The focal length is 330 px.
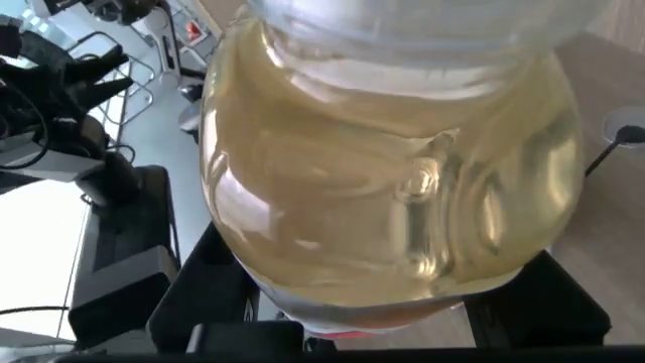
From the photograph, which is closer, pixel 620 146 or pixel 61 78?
pixel 620 146

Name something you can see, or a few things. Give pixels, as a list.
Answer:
- bottle [393,171]

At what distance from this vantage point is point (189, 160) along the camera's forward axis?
2074mm

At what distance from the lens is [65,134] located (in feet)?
1.531

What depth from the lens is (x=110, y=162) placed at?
53.0 centimetres

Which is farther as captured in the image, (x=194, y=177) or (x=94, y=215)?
(x=194, y=177)

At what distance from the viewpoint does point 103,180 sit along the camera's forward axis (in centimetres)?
52.6

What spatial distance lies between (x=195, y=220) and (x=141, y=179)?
1214 millimetres

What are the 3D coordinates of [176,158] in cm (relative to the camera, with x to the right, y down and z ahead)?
(-94.6, -13.4, 213.7)

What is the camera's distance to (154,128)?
8.205 feet

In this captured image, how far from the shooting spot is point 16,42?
1.387 ft

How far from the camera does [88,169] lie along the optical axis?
49.4 cm

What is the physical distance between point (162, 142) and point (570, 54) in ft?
7.842

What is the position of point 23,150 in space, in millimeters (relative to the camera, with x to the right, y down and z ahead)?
(-407, -39, 444)

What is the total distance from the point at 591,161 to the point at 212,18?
0.700m

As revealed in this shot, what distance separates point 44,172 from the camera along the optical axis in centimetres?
46.5

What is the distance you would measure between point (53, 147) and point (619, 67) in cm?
75.9

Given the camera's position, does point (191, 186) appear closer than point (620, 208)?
No
